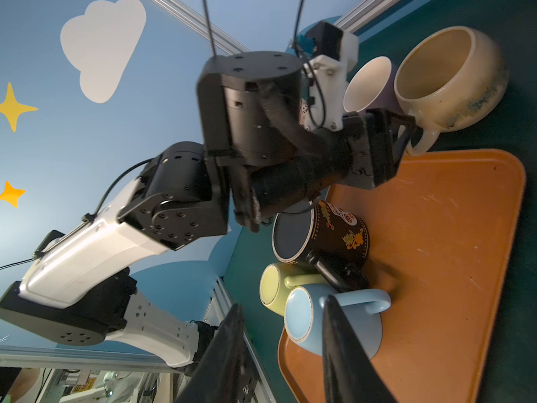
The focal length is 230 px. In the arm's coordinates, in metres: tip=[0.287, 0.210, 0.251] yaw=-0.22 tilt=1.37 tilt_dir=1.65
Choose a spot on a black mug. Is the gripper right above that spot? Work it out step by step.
Black mug: at (321, 237)
Where the gripper would land: (501, 369)
Offset right in the image ≈ -0.094 m
Offset up in the image ≈ 0.136 m
Image right, in the arm's axes = (cos(yaw), sin(yaw)) = (cos(-0.22), sin(-0.22)) = (0.976, -0.218)
Image up, in the arm's axes = (-sin(yaw), cos(yaw)) = (0.218, 0.976)
Move = offset right × image right + offset up × image up = -0.094 × (0.976, -0.218) + 0.136 × (0.218, 0.976) = (-0.062, 0.153) m
New position = tip + move = (0.287, 0.210) + (-0.062, 0.153) = (0.225, 0.363) m
Length of the move = √((-0.062)² + 0.153²) = 0.165 m
Lined up (within 0.02 m)? 0.165 ≥ 0.02, so no
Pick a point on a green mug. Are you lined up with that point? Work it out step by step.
Green mug: at (283, 276)
Where the gripper would land: (501, 369)
Offset right in the image ≈ -0.175 m
Offset up in the image ≈ 0.113 m
Image right, in the arm's axes = (cos(yaw), sin(yaw)) = (cos(-0.22), sin(-0.22)) = (0.976, -0.218)
Image up, in the arm's axes = (-sin(yaw), cos(yaw)) = (0.218, 0.976)
Move = offset right × image right + offset up × image up = -0.175 × (0.976, -0.218) + 0.113 × (0.218, 0.976) = (-0.146, 0.148) m
New position = tip + move = (0.287, 0.210) + (-0.146, 0.148) = (0.141, 0.358) m
Length of the move = √((-0.146)² + 0.148²) = 0.208 m
Lined up (within 0.02 m)? 0.208 ≥ 0.02, so no
